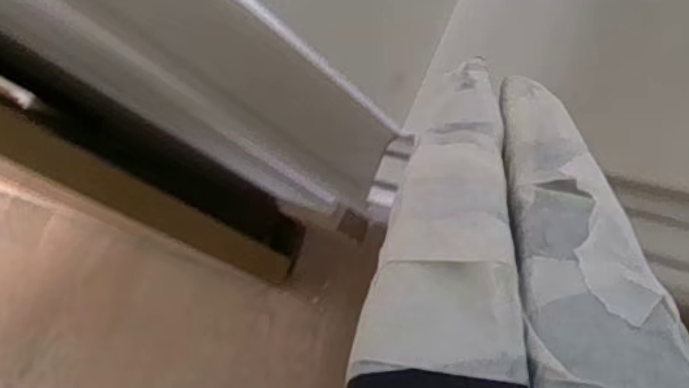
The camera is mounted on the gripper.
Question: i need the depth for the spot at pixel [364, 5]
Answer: About 93.5 cm.

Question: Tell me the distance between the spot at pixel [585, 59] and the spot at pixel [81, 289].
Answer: They're about 85.8 cm apart.

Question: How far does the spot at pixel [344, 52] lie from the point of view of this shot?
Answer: Around 93.4 cm.

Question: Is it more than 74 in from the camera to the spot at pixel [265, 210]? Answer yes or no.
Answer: no

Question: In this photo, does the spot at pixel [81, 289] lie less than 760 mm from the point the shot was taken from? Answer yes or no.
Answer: no

